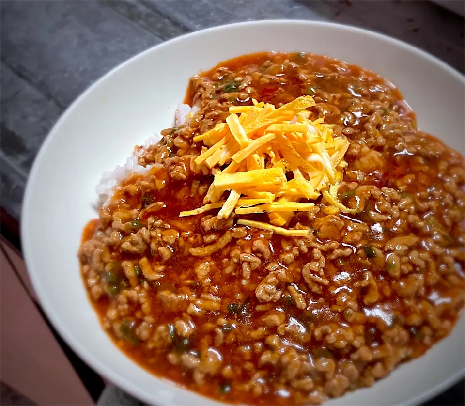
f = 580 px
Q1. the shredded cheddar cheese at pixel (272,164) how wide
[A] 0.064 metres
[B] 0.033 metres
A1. A

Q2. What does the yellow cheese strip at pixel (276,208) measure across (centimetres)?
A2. 0.3 centimetres

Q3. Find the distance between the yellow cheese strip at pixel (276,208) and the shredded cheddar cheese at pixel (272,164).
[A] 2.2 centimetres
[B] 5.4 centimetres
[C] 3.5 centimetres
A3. A

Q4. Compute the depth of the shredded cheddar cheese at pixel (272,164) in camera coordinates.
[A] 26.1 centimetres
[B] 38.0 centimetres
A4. A

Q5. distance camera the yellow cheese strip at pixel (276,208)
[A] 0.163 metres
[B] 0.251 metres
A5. B

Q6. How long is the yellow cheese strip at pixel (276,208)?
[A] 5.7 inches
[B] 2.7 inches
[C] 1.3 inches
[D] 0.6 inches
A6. C

